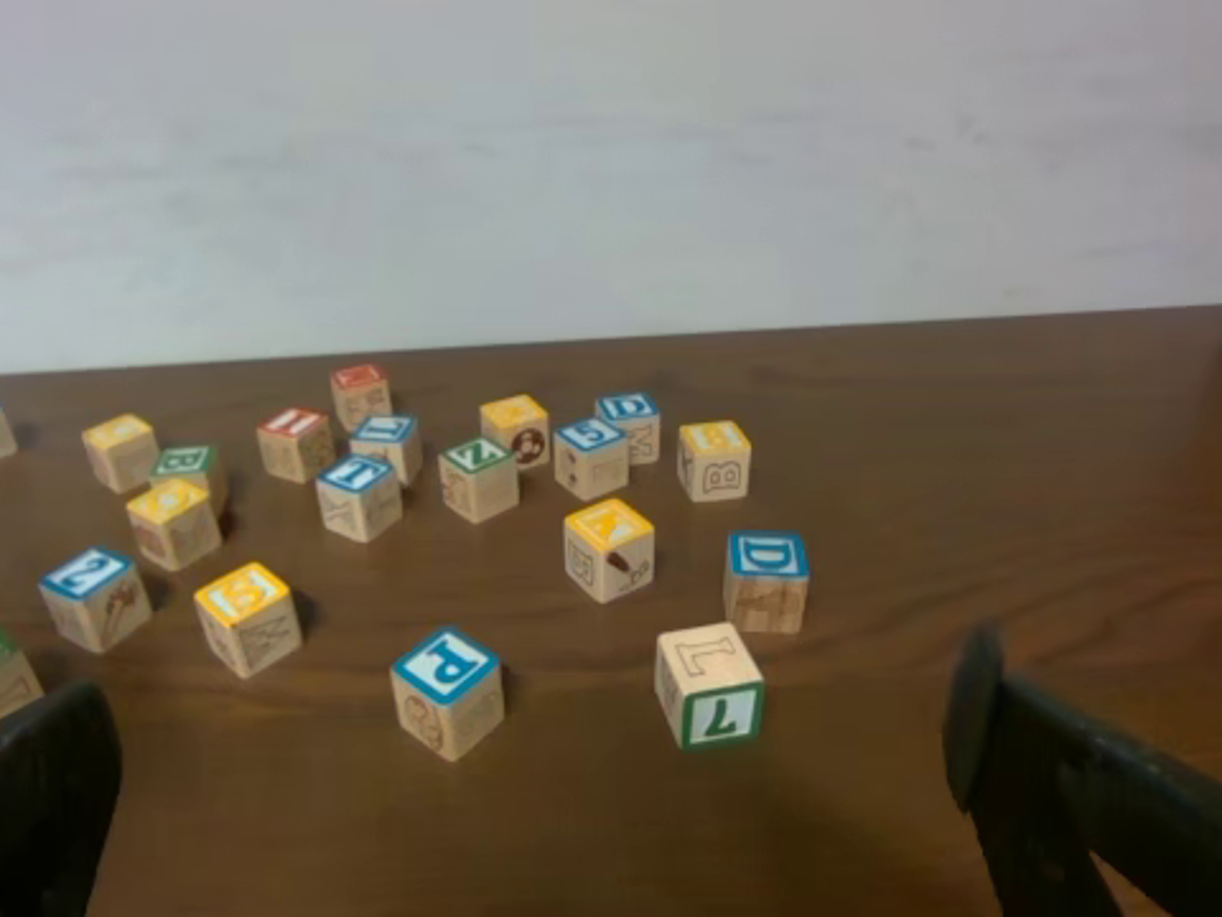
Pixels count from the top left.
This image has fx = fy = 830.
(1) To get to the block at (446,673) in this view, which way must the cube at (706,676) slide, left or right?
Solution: left
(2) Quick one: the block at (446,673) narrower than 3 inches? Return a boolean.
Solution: true
